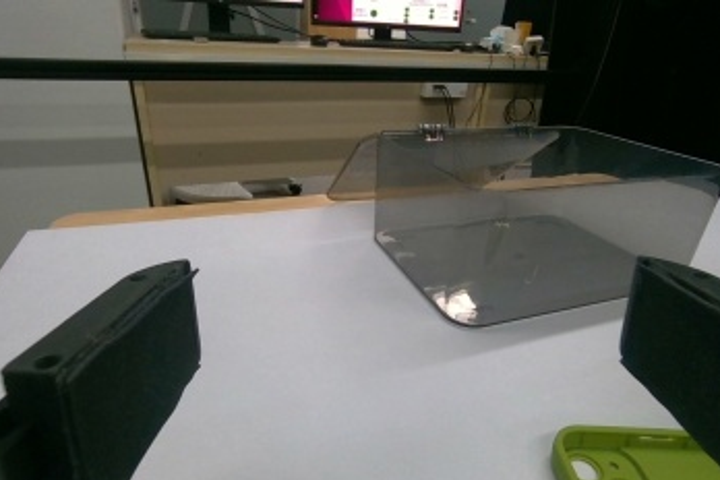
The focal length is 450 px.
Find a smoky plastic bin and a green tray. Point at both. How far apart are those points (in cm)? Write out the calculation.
Smoky plastic bin: pixel (522, 212), depth ≈ 27.2 cm
Green tray: pixel (609, 460), depth ≈ 21.0 cm
Difference in the image plane ≈ 12.3 cm
Depth difference = 27.2 − 21.0 = 6.2 cm
Straight-line distance = √(difference in the image plane² + depth difference²) = √(12.3² + 6.2²) = 13.8 cm
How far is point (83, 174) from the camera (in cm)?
130.0
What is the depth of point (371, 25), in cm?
175.1
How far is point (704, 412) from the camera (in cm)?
7.4
